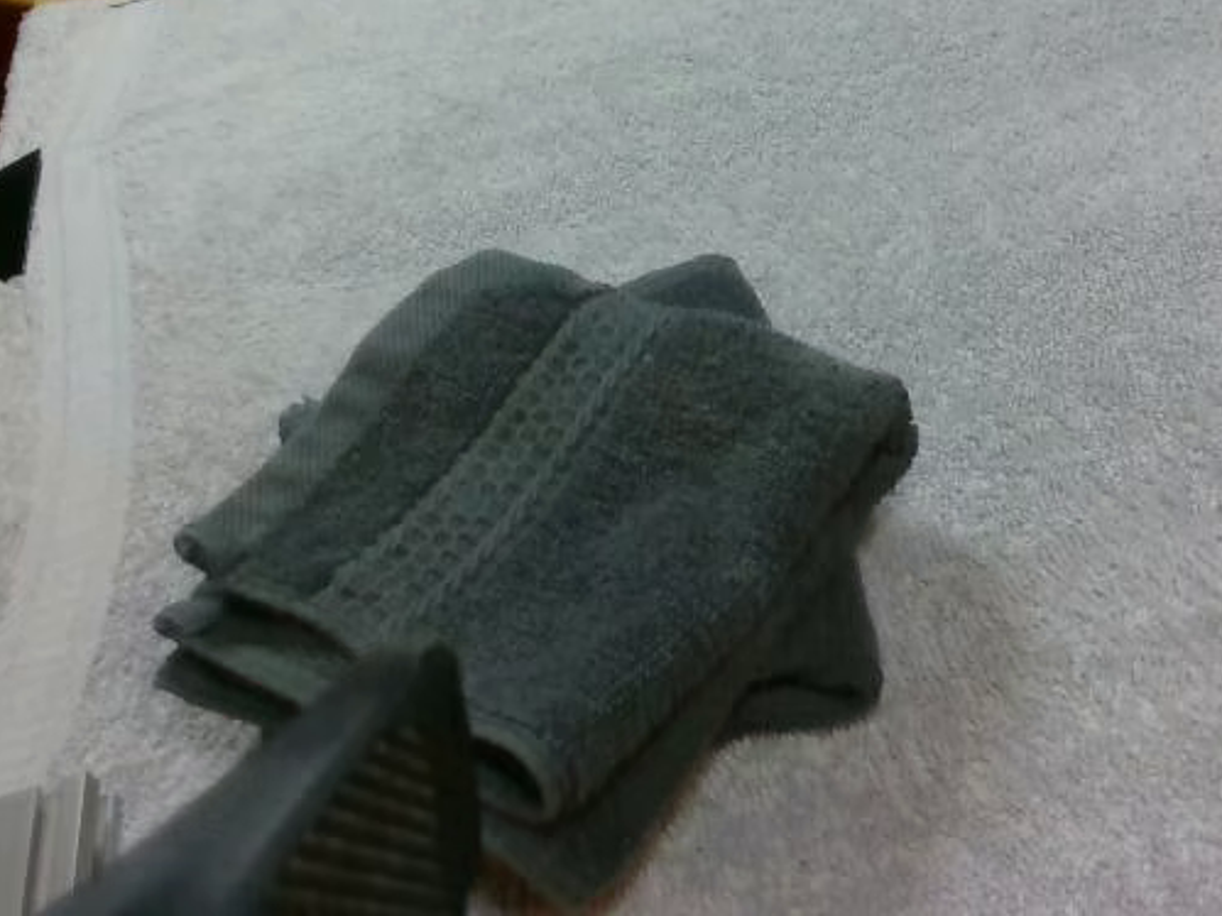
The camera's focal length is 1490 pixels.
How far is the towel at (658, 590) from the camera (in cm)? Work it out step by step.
Actual size ≈ 16.4 cm
Edges: (320, 404), (869, 706)
Size in pixels = √((869 − 320)² + (706 − 404)²) = 627 px
Distance from the camera = focal length × actual size ÷ size in pixels = 1490 × 16.4 ÷ 627 = 39.0 cm
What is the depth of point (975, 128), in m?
0.487
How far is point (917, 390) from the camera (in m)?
0.418
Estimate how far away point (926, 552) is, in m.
0.381
